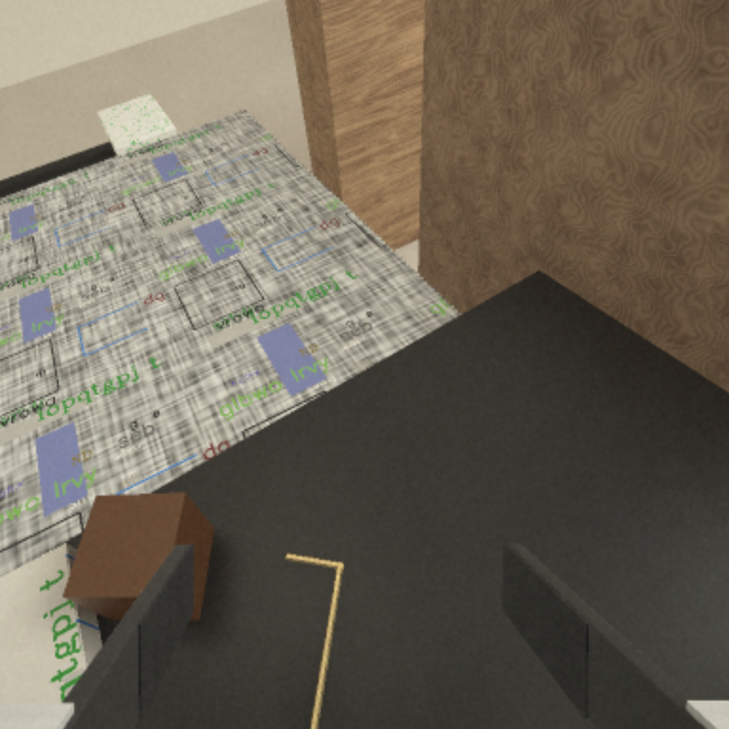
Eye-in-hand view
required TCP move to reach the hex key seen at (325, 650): left by 0.4 centimetres / down by 6.7 centimetres / forward by 7.6 centimetres
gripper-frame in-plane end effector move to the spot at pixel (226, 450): left by 6.1 centimetres / up by 0.6 centimetres
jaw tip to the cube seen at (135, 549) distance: 11.6 centimetres
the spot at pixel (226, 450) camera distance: 29.0 centimetres
